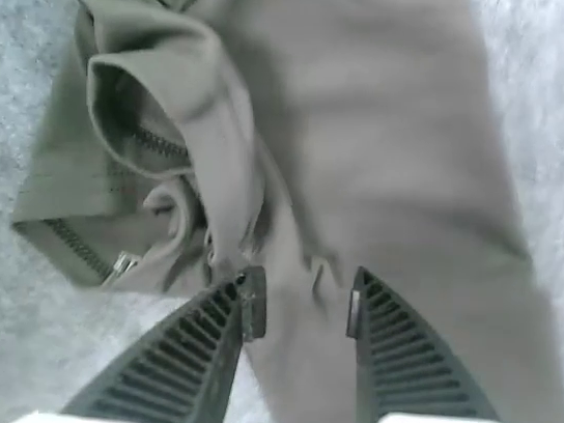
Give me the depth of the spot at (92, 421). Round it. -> 8 centimetres.
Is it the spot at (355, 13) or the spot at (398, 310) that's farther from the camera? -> The spot at (355, 13).
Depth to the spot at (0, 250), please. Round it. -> 21 centimetres.
